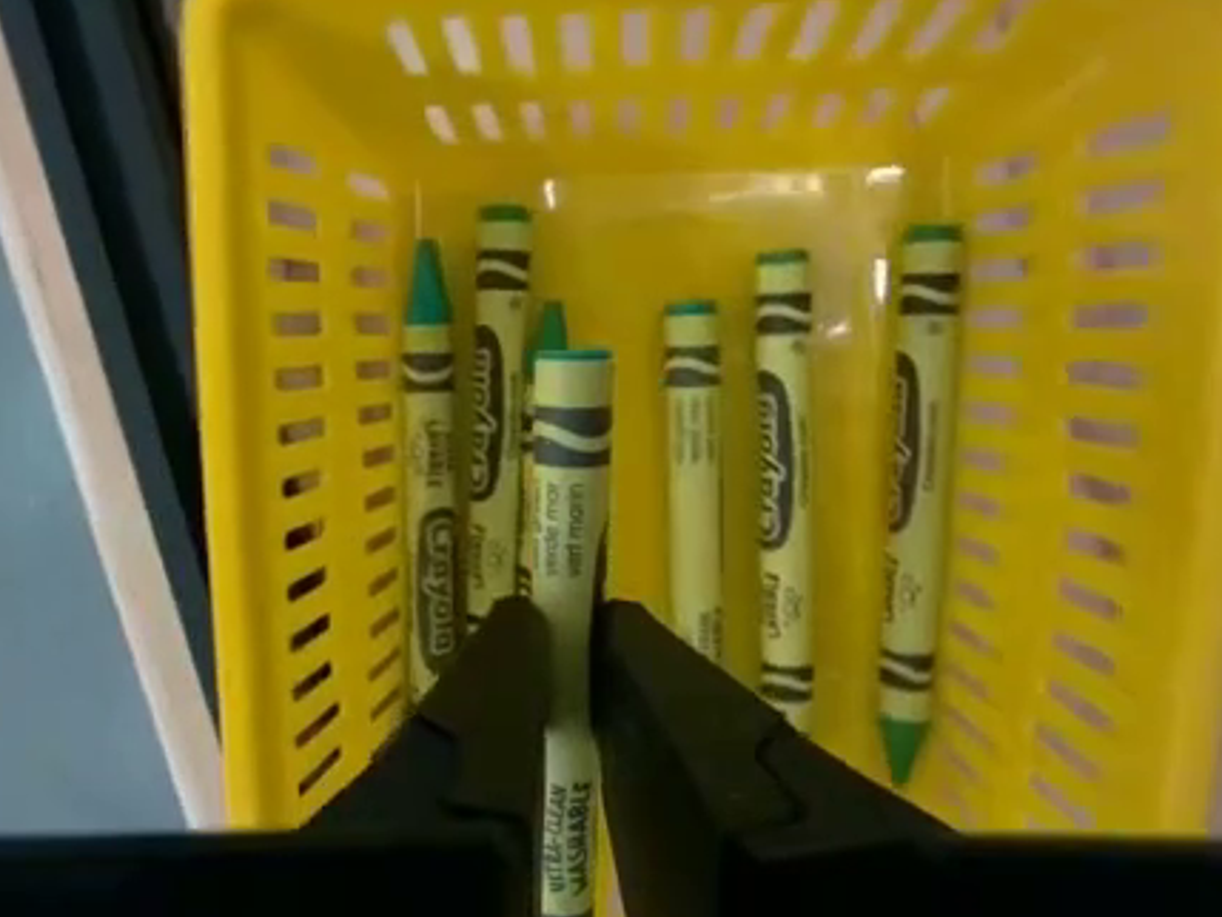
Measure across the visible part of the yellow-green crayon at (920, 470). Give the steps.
Real size ~ 9.0 cm
Edge pixels: (906, 779), (932, 227)
Size in the image = sqrt((932 - 906)**2 + (779 - 227)**2) = 553 px
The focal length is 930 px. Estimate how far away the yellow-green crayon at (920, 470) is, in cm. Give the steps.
Distance = focal length * real size / size in the image = 930 * 9.0 / 553 = 15.1 cm
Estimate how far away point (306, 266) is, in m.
0.12
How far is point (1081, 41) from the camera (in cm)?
10.5
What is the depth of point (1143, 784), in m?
0.10
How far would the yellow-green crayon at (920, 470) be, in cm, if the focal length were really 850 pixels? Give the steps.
Distance = focal length * real size / size in the image = 850 * 9.0 / 553 = 13.8 cm
